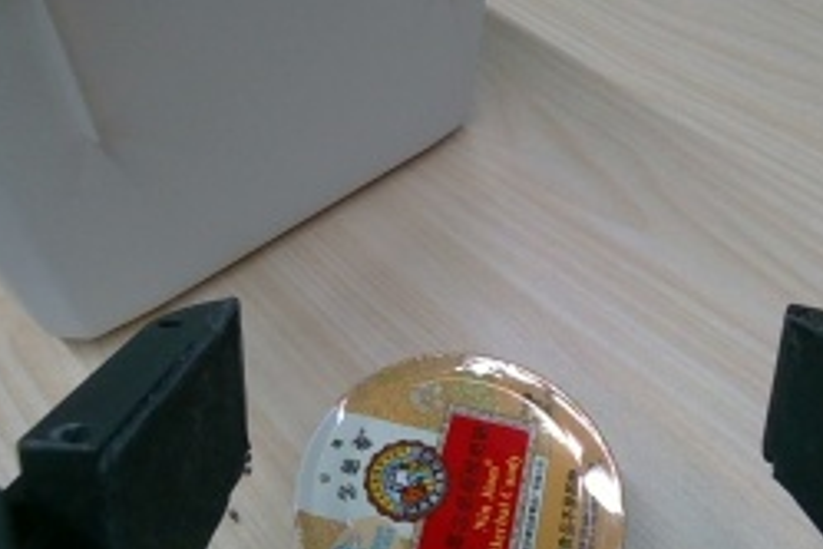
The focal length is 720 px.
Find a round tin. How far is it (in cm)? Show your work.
Position in the image: (457, 491)
Edges: (295, 517), (623, 517)
Size in the image = 623 - 295 = 328 px
Real size ~ 6.8 cm
Distance = focal length * real size / size in the image = 720 * 6.8 / 328 = 14.9 cm
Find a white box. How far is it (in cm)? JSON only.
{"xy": [150, 64], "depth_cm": 16.5}
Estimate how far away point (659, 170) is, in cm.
25.6
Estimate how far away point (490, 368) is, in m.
0.171
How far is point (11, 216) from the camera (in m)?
0.165
